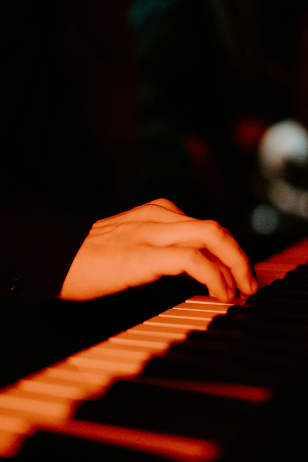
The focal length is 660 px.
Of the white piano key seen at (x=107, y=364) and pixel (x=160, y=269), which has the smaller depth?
white piano key seen at (x=107, y=364)
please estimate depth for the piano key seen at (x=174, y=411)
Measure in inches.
14.1
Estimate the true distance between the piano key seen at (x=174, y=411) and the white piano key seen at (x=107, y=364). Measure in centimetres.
6.2
